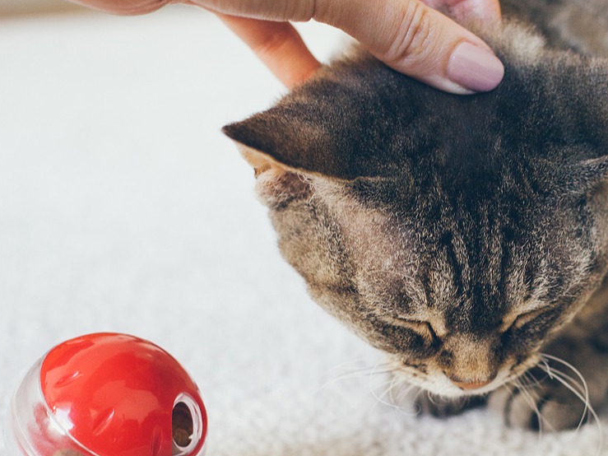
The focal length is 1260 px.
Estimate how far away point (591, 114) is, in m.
0.432
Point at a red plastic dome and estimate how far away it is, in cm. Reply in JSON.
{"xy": [125, 402], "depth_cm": 39.9}
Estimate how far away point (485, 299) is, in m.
0.431
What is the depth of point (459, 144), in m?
0.426
